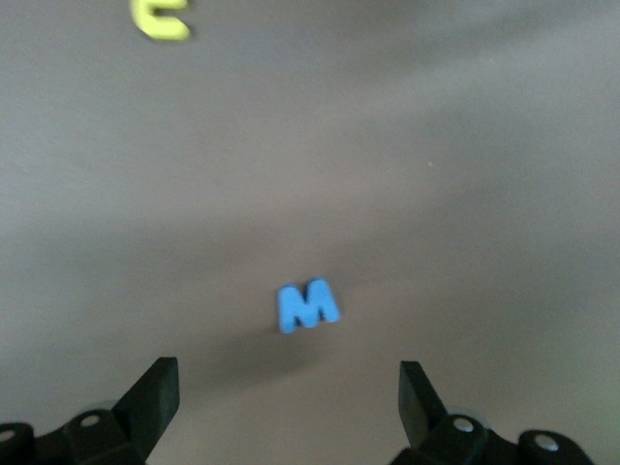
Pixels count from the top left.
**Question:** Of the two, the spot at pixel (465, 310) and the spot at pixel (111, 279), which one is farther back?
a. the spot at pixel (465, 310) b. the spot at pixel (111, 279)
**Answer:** a.

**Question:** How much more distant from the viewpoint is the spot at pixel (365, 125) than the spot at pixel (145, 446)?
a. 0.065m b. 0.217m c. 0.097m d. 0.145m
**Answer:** c.

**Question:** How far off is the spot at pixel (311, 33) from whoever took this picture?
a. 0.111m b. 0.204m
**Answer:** b.

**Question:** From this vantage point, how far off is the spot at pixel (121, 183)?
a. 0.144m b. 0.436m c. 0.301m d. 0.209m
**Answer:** d.

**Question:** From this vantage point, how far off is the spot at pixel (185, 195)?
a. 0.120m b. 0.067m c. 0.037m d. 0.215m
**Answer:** d.

